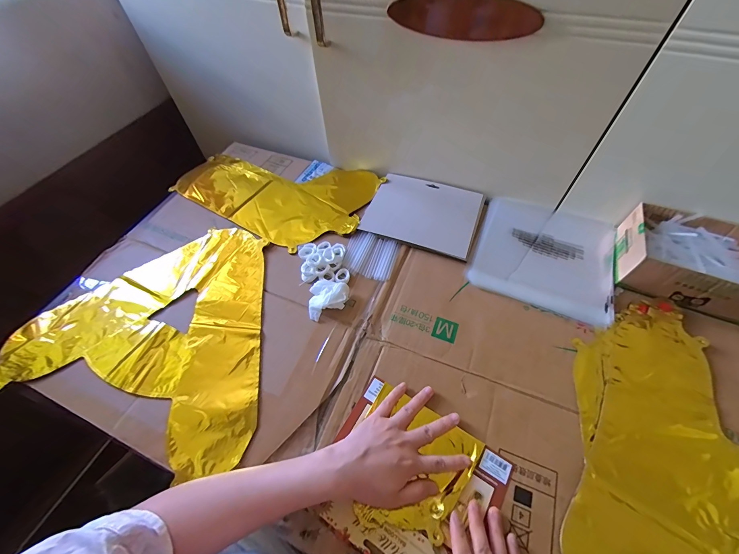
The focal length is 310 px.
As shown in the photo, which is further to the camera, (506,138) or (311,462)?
(506,138)

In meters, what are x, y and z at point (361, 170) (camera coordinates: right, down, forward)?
(-0.018, -0.230, 0.670)

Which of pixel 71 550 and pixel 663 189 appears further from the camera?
pixel 663 189

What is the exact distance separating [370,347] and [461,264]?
207 mm

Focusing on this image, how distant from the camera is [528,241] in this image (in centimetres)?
54.0

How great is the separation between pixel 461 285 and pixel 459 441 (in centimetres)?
22.4

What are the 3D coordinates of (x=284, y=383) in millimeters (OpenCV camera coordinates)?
(-115, 144, 420)

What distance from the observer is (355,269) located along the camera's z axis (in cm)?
51.5

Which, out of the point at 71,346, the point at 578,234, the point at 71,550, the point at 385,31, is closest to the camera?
the point at 71,550

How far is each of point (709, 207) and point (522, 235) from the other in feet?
1.01

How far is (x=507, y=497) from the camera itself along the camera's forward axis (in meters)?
0.35

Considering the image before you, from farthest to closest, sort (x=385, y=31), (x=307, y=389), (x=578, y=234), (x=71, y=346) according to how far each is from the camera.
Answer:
(x=578, y=234)
(x=385, y=31)
(x=71, y=346)
(x=307, y=389)

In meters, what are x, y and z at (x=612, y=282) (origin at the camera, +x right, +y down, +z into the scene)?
(0.378, 0.009, 0.486)

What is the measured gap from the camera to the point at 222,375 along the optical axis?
1.383ft

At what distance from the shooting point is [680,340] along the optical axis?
433 millimetres

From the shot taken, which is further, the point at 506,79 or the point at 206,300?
the point at 506,79

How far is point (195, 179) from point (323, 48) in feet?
1.23

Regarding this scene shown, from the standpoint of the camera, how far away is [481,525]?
0.32 metres

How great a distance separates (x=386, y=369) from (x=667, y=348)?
1.271 ft

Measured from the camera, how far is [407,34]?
0.51 meters

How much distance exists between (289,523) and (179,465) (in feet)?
0.48

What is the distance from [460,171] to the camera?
655mm

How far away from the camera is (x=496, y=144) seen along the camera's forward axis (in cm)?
61.7
